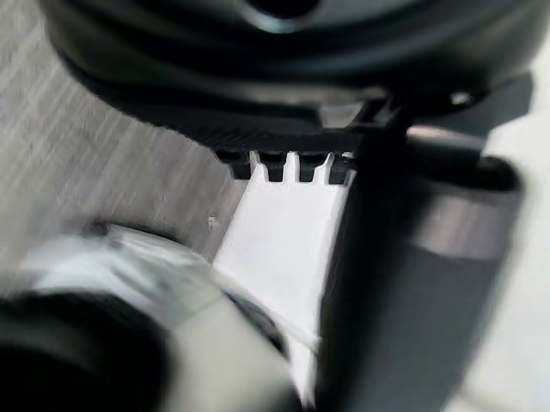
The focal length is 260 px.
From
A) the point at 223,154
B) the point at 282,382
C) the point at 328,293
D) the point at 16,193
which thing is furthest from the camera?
the point at 16,193

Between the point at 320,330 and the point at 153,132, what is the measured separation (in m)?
0.636

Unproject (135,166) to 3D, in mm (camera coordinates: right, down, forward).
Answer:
(-330, -116, 563)

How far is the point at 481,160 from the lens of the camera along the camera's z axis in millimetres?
51

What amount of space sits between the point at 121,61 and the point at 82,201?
1.982 ft

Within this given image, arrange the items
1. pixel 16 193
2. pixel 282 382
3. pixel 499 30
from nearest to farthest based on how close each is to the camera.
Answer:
pixel 499 30 < pixel 282 382 < pixel 16 193

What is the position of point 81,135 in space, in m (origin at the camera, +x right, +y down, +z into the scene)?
(-0.412, -0.168, 0.516)

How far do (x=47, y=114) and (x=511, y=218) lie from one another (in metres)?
0.696

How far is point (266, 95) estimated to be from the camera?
52 millimetres

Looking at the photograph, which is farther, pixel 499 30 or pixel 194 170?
pixel 194 170

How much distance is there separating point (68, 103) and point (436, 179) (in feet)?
2.246

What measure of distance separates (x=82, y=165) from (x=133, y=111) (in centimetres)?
59.8

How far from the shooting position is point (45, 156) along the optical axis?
48.9 centimetres

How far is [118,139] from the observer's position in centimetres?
54.7

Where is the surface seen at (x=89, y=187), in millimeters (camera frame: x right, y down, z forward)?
(-400, -64, 524)

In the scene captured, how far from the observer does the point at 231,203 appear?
26.30 inches

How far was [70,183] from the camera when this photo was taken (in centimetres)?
50.9

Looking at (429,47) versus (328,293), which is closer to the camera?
(429,47)

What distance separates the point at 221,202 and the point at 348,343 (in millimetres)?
623

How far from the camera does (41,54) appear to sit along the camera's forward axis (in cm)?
48.3

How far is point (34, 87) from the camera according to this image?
1.569 ft

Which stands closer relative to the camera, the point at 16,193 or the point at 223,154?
the point at 223,154

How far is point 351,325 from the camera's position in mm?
61
